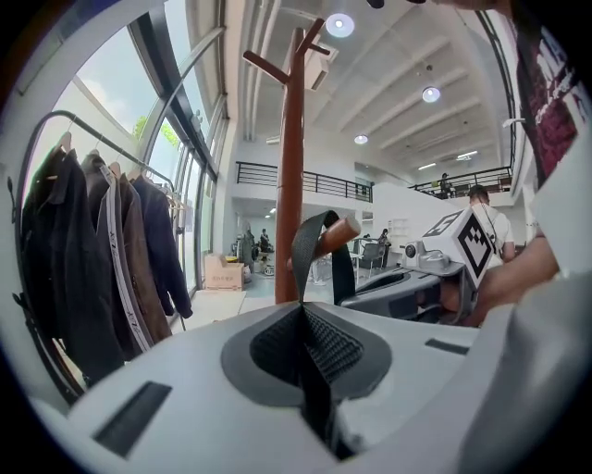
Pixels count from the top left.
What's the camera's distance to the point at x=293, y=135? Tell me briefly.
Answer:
0.15 metres or so.
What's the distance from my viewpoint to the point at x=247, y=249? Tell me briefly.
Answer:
3.62 metres.
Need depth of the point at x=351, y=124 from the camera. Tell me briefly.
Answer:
4.87 metres.
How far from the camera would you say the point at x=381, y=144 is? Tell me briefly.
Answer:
About 5.65 metres.
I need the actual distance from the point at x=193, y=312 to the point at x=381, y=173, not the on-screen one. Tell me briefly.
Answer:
About 8.76 metres, straight-line.
